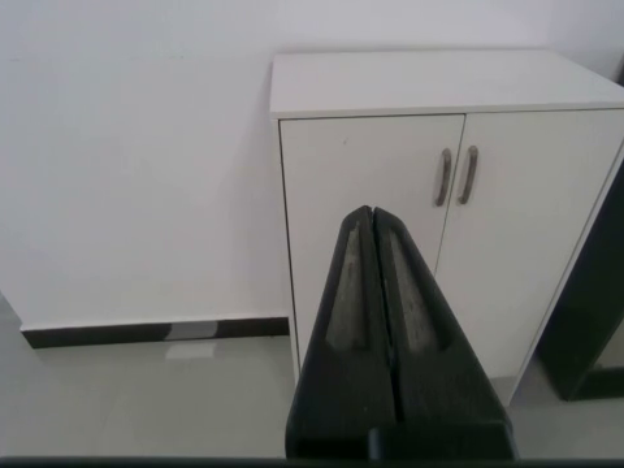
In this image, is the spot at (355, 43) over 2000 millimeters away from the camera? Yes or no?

No.

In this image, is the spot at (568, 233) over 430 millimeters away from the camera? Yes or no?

Yes.

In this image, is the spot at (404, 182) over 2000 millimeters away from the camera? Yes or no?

No.

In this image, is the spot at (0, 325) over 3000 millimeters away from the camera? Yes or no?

No.

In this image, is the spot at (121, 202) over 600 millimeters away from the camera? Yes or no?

Yes.

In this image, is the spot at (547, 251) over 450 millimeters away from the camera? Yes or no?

Yes.

